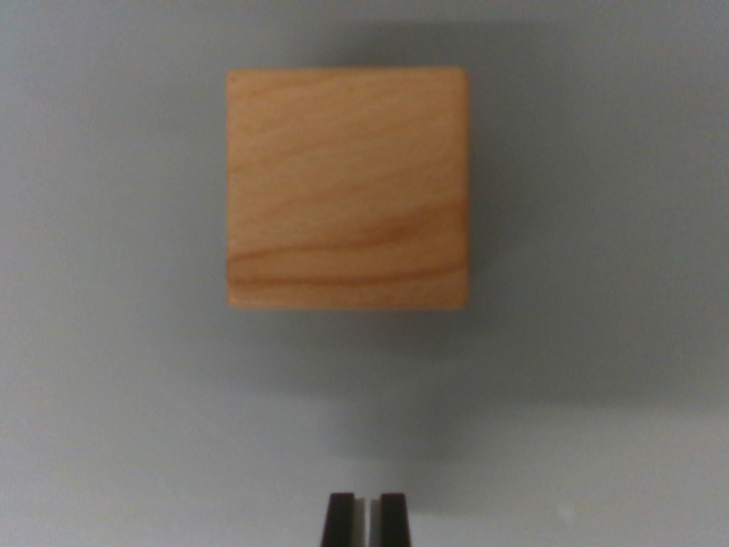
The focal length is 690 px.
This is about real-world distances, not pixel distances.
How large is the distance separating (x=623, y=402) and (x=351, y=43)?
0.352 feet

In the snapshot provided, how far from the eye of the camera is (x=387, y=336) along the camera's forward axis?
0.553 ft

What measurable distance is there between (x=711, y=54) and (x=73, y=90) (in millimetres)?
151

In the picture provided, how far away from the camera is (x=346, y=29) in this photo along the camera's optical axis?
166 mm

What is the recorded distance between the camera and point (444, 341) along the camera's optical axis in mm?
168

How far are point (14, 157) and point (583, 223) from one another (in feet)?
0.453

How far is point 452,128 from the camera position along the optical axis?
0.124 meters

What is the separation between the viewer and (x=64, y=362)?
17.1 cm

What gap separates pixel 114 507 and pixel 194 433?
1.06 inches

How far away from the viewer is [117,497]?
0.565 feet

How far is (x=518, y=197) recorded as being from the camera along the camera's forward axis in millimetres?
166

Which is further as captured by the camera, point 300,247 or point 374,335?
point 374,335

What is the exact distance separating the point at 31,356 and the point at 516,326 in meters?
0.118

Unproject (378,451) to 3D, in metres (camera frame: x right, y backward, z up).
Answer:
(0.002, -0.169, -0.042)

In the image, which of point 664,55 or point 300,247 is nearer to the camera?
point 300,247

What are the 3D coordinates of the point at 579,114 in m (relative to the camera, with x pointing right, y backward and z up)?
(0.049, -0.165, 0.039)

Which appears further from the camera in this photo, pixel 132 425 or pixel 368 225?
pixel 132 425

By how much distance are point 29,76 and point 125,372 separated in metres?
0.075

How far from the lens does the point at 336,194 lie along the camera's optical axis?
125mm

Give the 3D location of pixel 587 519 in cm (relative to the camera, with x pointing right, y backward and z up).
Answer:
(5.2, -16.8, -5.7)

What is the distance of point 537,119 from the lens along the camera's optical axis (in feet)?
0.543
